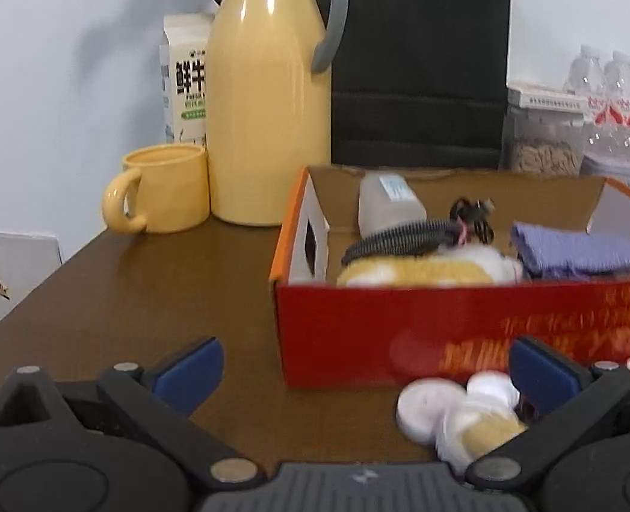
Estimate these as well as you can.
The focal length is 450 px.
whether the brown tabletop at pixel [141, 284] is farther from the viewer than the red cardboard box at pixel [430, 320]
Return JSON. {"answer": true}
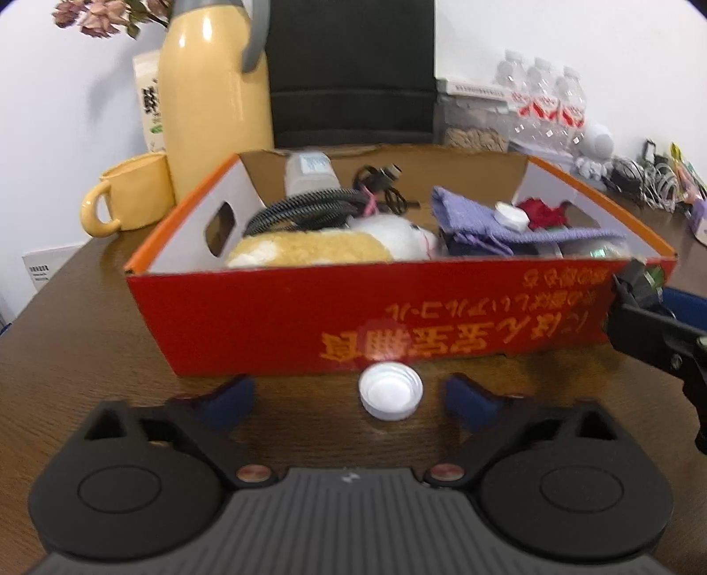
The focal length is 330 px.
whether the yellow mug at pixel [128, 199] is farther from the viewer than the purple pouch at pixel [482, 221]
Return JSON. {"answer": true}
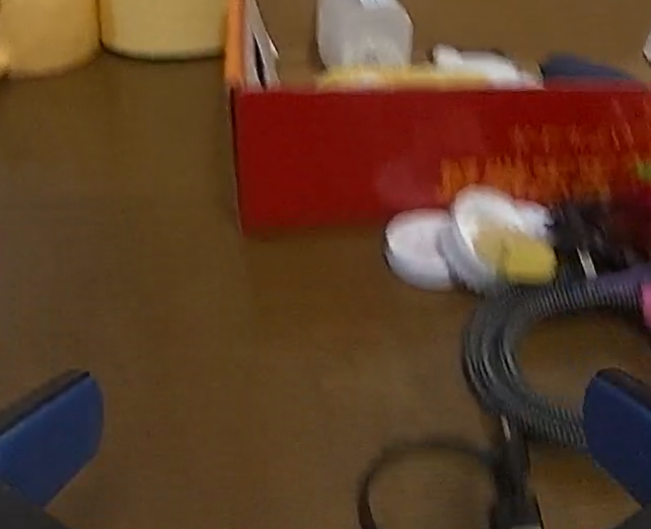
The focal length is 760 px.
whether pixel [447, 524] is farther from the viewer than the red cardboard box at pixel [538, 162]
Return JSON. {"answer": false}
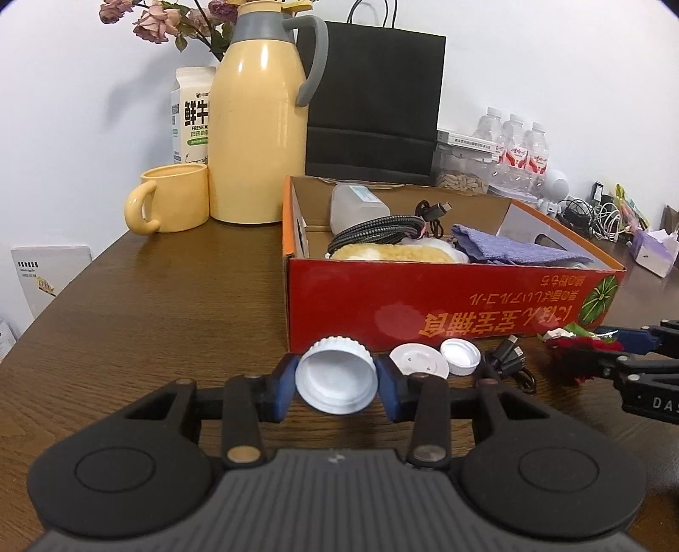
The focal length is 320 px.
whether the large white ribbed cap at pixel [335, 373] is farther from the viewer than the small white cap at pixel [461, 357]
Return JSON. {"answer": false}
